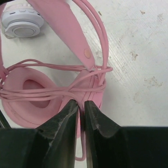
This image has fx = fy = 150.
gripper to the ear cup at column 14, row 111: go left or go right?
A. right
B. left
B.
From the fingertips, how far forward (along the gripper axis) is the ear cup at column 14, row 111?
A. 0.5 inches
B. 1.1 inches
C. 2.1 inches
B.
